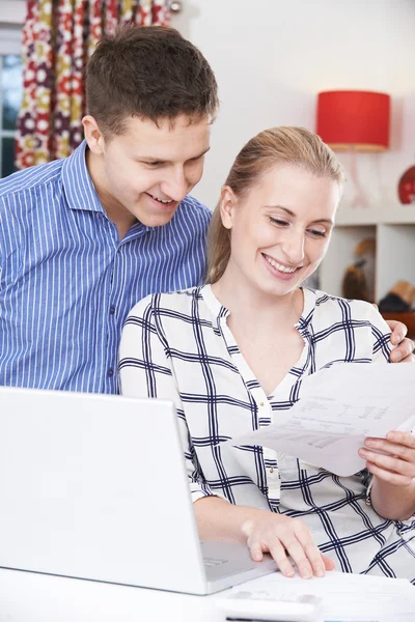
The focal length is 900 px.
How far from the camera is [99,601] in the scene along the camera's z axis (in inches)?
37.2

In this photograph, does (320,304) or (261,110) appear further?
(261,110)

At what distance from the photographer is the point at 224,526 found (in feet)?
4.27

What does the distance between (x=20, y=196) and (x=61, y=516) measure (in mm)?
1015

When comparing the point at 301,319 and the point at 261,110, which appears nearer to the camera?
the point at 301,319

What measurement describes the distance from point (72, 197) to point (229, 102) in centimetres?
270

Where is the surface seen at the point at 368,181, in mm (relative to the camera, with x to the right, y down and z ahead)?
(802, -642, 4477)

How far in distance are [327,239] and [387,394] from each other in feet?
1.68

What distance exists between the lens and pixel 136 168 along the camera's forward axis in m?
1.66

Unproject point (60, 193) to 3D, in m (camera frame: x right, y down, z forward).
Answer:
(-0.30, -0.24, 1.87)

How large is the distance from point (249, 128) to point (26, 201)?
2.74m

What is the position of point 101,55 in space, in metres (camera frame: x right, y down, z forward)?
(-0.21, -0.50, 1.76)

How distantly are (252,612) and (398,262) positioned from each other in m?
3.25

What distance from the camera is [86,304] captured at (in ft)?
6.05

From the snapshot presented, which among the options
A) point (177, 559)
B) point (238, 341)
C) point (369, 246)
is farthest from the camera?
point (369, 246)

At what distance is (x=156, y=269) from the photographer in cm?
189

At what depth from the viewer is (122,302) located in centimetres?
185

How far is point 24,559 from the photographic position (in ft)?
3.35

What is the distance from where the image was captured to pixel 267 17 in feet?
14.5

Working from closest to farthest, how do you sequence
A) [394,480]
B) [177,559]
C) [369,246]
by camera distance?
[177,559] < [394,480] < [369,246]

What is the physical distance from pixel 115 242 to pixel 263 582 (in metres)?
0.96

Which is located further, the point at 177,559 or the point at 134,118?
the point at 134,118

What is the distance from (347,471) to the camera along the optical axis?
1.41 m
